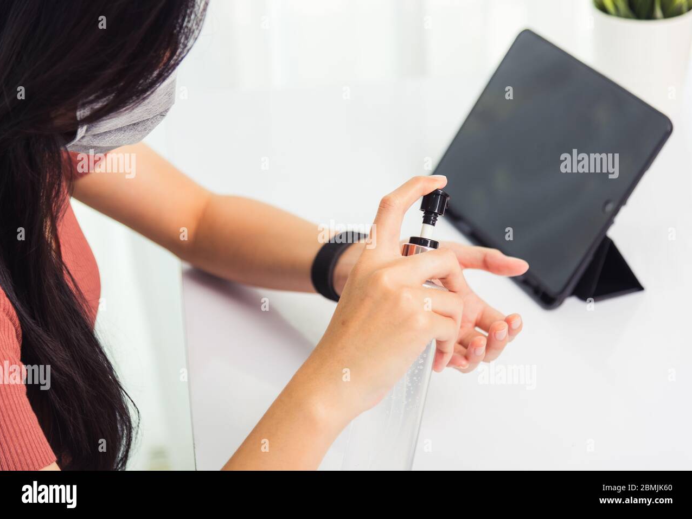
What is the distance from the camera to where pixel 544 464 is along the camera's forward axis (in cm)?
62

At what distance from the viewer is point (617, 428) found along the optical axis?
64cm

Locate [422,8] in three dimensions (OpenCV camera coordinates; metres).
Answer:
(0.19, -0.63, 1.80)

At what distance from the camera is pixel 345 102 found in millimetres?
1011

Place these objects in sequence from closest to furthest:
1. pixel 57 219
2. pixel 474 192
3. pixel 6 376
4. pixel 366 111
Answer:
1. pixel 6 376
2. pixel 57 219
3. pixel 474 192
4. pixel 366 111

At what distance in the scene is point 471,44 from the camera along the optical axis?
184cm

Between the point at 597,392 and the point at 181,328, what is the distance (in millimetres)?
467

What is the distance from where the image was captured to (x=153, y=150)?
0.87 meters

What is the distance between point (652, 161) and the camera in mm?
705

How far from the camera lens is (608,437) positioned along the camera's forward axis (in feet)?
2.09

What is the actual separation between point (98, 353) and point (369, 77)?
4.33 feet

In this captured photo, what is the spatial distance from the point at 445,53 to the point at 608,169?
1200 mm

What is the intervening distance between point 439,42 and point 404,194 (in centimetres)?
141

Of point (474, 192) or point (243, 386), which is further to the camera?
point (474, 192)

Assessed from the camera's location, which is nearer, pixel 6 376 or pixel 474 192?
pixel 6 376

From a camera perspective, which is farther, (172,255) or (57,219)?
(172,255)

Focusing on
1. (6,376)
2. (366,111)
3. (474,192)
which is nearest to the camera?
(6,376)

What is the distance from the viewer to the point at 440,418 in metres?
0.66

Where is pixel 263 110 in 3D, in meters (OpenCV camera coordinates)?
(-0.12, -0.21, 1.01)

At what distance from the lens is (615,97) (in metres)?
0.74

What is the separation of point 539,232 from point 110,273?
68cm

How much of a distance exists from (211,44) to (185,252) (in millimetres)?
1019

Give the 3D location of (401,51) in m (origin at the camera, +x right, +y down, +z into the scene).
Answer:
(0.14, -0.54, 1.84)
